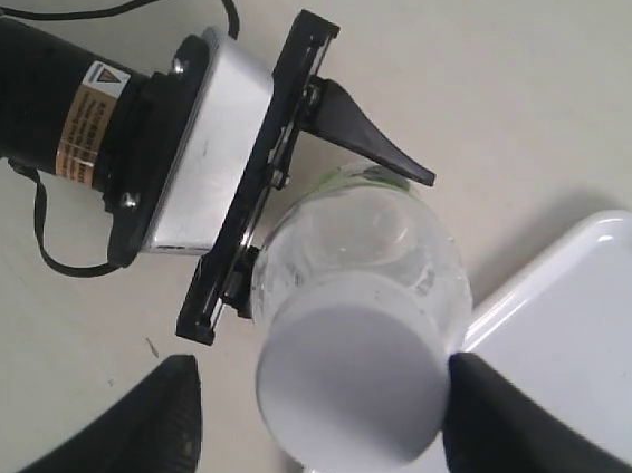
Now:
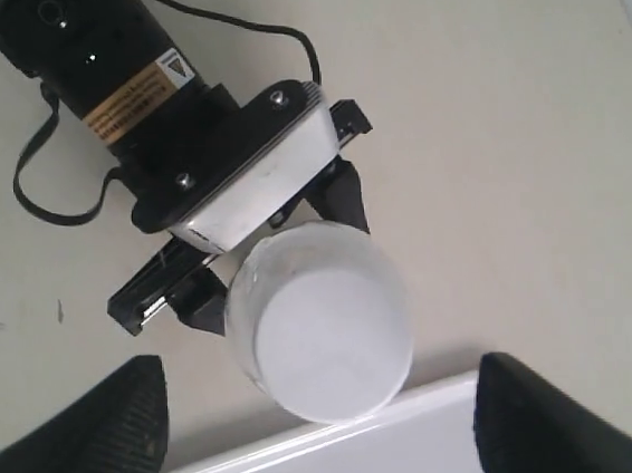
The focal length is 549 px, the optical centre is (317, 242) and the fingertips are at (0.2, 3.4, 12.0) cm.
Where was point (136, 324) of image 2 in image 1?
[207, 333]
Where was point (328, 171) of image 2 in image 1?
[311, 100]
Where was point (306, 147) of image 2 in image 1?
[231, 104]
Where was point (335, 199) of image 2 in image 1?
[331, 127]
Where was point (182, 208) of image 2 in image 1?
[140, 228]
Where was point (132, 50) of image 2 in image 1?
[56, 85]
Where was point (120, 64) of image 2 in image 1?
[52, 104]
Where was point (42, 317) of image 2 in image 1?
[140, 359]
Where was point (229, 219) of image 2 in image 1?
[192, 218]
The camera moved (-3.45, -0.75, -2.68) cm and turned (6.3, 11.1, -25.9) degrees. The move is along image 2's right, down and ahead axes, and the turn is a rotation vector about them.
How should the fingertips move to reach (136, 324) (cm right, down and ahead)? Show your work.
In image 1: (207, 333)
Lens distortion: small
Corrected for the turn = (207, 333) rotated by (-6.3, -11.1, 25.9) degrees = (44, 315)
Parallax in x = 44 − 136 = -92 px
Pixels from centre = 44 − 317 = -273 px
Depth = (focal length × move right − pixels from centre × move ahead) / parallax = (549 × (-3.45) − (-273) × (-2.68)) / (-92) = (-1894.05 − 731.64) / (-92) = -2625.69 / (-92) = 28.5 cm
Right of the camera = (x − centre x) × depth / focal length = (136 − 317) × 28.5 / 549 = -9.4 cm
Down from the camera = (y − centre y) × depth / focal length = (324 − 242) × 28.5 / 549 = 4.3 cm
Offset = (right, down, depth) − fingertips = (-9.4, 4.3, 28.5) − (0.2, 3.4, 12.0) = (-9.6, 0.9, 16.5) cm
Between the fingers? no
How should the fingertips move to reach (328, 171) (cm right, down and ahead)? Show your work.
In image 1: (311, 100)
Lens distortion: small
Corrected for the turn = (311, 100) rotated by (-6.3, -11.1, 25.9) degrees = (257, 148)
Parallax in x = 257 − 328 = -71 px
Pixels from centre = 257 − 317 = -60 px
Depth = (focal length × move right − pixels from centre × move ahead) / parallax = (549 × (-3.45) − (-60) × (-2.68)) / (-71) = (-1894.05 − 160.8) / (-71) = -2054.85 / (-71) = 28.9 cm
Right of the camera = (x − centre x) × depth / focal length = (328 − 317) × 28.9 / 549 = 0.6 cm
Down from the camera = (y − centre y) × depth / focal length = (171 − 242) × 28.9 / 549 = -3.7 cm
Offset = (right, down, depth) − fingertips = (0.6, -3.7, 28.9) − (0.2, 3.4, 12.0) = (0.4, -7.1, 16.9) cm
Between the fingers? no
